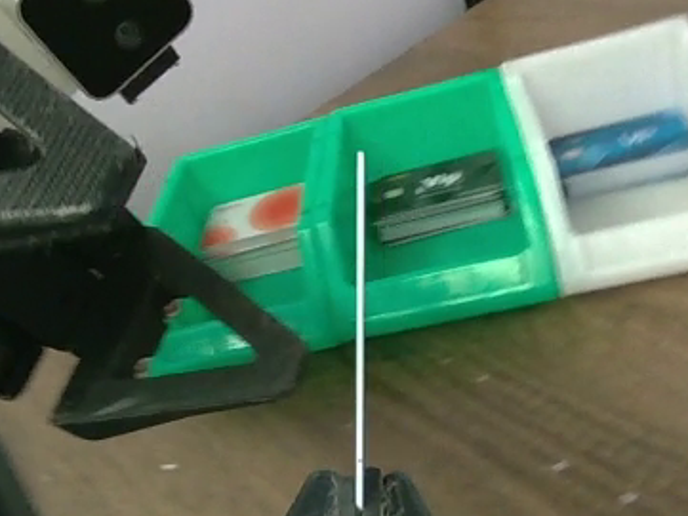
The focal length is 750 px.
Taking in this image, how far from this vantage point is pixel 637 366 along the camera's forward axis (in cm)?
36.7

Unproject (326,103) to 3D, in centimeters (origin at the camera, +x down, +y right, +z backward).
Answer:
(-15.6, -1.7, -75.2)

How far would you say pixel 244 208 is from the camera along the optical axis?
1.782 feet

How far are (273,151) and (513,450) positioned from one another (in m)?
0.28

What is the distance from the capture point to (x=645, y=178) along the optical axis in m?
0.47

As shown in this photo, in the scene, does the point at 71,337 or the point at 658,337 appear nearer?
the point at 71,337

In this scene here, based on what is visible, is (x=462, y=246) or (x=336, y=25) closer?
(x=462, y=246)

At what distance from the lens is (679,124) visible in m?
0.48

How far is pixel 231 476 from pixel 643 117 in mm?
354

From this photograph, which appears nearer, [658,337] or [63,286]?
[63,286]

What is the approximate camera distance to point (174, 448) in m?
0.43

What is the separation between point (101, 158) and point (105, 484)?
0.34m

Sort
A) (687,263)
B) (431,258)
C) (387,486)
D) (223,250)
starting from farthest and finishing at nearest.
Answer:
(223,250)
(431,258)
(687,263)
(387,486)

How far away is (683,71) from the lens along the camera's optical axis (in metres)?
0.47

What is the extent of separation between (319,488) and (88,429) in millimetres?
145

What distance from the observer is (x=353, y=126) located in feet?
1.70

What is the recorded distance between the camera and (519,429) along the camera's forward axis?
14.20 inches

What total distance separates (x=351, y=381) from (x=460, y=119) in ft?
0.67

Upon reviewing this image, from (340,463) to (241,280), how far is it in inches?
7.45

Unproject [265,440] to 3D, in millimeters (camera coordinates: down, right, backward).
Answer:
(100, -43, -409)

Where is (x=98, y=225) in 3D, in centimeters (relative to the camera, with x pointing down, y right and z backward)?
(-0.5, -4.1, -12.4)

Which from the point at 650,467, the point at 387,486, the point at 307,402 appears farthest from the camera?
the point at 307,402

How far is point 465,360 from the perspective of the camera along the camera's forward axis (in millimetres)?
407
